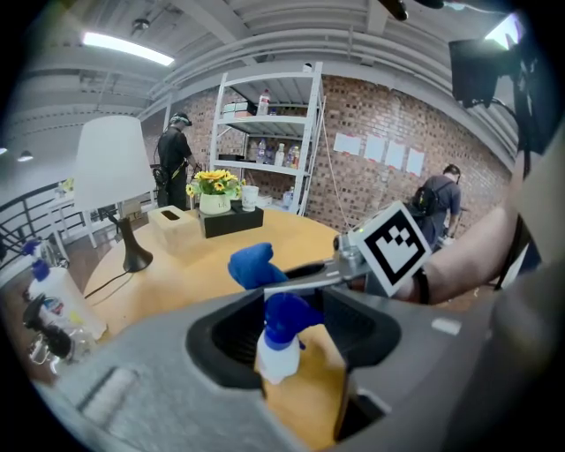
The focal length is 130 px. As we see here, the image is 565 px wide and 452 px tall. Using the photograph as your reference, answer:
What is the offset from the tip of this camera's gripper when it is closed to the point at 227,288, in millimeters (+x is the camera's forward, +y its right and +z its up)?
(166, -150, -96)

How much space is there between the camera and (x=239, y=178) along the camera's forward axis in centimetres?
177.8

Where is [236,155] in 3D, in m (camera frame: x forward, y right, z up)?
(1.160, -0.506, 0.661)

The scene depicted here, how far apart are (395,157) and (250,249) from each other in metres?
1.831

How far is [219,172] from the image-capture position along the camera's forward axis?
46.3 cm

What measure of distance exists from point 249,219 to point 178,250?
0.938ft

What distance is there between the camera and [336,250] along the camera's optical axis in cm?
16.6

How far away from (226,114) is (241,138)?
627 mm

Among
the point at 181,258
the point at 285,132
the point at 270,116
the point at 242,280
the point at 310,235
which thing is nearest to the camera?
the point at 242,280

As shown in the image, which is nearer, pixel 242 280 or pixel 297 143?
pixel 242 280

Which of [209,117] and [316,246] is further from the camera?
[209,117]

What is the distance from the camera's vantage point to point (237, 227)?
0.513m

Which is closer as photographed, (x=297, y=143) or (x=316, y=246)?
(x=316, y=246)

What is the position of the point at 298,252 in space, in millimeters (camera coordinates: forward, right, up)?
(465, 36, -99)

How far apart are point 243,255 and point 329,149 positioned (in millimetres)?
1625

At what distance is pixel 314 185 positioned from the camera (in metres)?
1.581

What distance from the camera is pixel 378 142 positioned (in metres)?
1.207

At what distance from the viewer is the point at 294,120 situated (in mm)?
875

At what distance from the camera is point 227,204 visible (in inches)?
20.55

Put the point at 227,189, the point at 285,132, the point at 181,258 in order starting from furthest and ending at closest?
1. the point at 285,132
2. the point at 227,189
3. the point at 181,258

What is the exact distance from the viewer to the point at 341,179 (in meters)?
1.474

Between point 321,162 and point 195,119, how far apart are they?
7.546ft

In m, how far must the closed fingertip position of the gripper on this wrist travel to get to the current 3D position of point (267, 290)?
0.040

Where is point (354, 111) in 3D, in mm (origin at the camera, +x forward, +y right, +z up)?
(1165, 752, 1288)

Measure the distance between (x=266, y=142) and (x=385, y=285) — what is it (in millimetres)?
1855

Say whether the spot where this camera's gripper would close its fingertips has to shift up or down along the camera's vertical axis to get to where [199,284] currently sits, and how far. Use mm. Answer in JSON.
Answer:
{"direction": "down", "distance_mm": 89}

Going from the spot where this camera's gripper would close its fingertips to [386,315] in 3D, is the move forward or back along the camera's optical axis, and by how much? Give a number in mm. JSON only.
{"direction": "back", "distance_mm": 67}
